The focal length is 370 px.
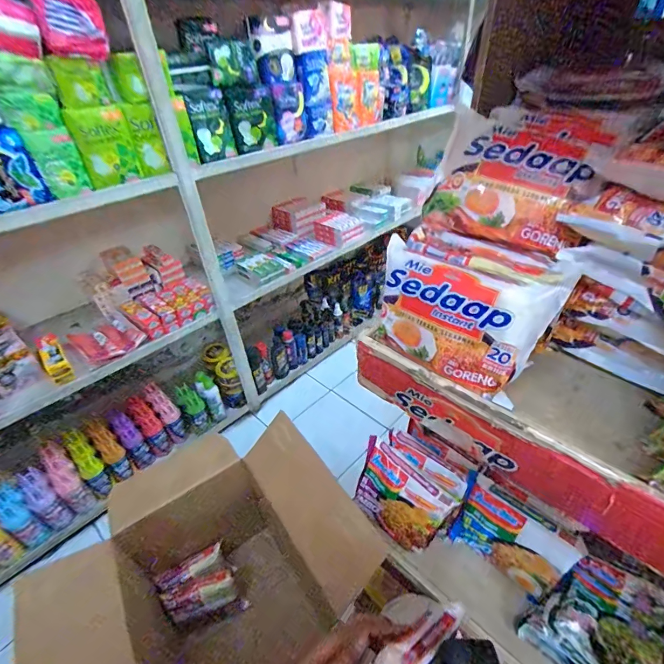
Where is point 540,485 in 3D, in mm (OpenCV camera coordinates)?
(303, 223, 534)

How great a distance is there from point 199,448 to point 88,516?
0.663 metres

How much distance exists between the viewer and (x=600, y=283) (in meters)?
0.309

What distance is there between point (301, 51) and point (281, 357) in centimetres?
102.2

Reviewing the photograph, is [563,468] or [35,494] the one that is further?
[35,494]

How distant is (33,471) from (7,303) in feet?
1.613

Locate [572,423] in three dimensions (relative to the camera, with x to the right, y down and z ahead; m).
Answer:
(0.194, 0.074, 0.296)

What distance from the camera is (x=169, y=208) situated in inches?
48.97

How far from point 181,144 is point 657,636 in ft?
3.990

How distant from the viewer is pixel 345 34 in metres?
1.118

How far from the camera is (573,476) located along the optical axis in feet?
1.689

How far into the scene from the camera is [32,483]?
1058 mm

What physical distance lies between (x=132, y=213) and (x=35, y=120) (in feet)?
1.356

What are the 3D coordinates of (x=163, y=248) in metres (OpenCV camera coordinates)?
(-0.621, -0.309, 1.352)

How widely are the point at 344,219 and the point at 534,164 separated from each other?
1255mm

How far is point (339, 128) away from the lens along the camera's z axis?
122.1 centimetres

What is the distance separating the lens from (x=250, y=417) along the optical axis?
144.8 cm

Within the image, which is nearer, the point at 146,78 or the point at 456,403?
the point at 456,403

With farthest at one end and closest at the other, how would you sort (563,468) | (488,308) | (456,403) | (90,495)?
(90,495)
(563,468)
(456,403)
(488,308)

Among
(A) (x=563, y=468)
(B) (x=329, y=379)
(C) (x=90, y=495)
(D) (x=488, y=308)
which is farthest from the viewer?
(B) (x=329, y=379)

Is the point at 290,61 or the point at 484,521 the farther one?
the point at 290,61

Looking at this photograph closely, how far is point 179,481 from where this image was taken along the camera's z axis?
0.708 metres

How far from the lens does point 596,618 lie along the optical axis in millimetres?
451
